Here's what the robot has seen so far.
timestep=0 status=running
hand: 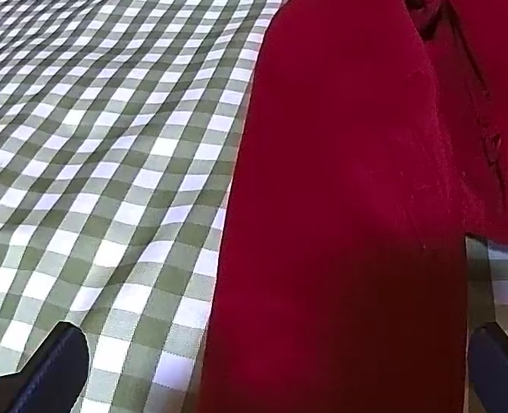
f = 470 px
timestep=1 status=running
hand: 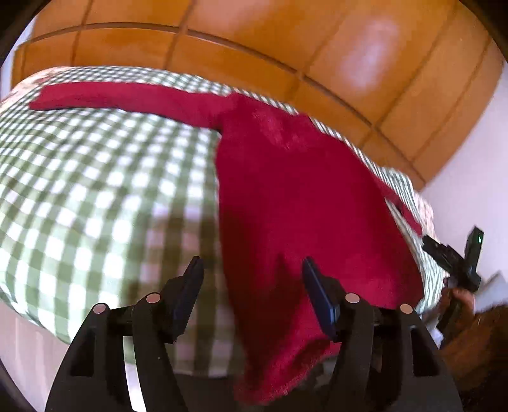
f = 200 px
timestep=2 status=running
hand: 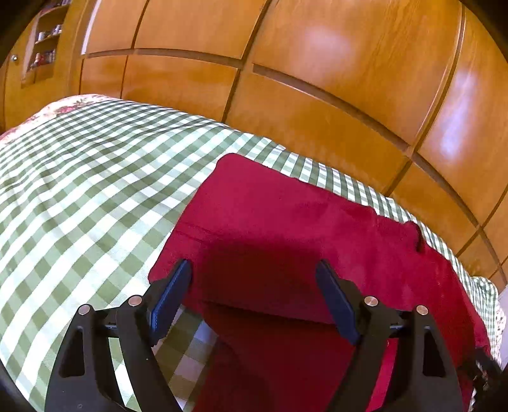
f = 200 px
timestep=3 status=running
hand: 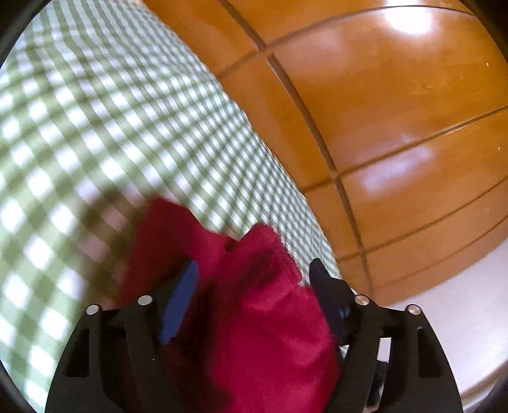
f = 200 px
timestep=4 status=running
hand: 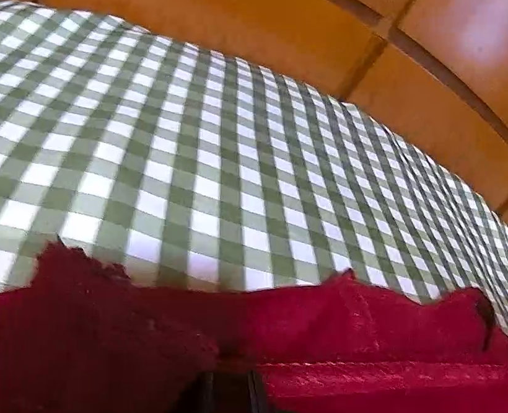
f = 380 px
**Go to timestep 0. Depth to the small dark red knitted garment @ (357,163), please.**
246 mm.

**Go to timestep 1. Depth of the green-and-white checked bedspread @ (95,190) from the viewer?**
About 131 mm from the camera.

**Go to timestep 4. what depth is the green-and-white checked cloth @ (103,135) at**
Somewhere near 222 mm.

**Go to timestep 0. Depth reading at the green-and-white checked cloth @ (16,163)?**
276 mm, roughly.

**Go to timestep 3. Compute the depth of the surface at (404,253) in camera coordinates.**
The camera is 674 mm from the surface at (404,253).

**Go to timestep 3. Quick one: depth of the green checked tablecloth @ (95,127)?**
About 114 mm from the camera.

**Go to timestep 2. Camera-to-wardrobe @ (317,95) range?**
309 mm, roughly.

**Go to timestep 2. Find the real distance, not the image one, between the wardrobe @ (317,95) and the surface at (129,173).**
Roughly 339 mm in a straight line.

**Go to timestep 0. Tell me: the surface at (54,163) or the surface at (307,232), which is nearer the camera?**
The surface at (307,232) sits closer.

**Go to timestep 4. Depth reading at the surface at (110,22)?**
It's 348 mm away.

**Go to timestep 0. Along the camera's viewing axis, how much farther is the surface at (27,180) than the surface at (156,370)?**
The surface at (27,180) is 83 mm farther back.

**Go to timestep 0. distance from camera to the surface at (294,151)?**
Somewhere near 262 mm.

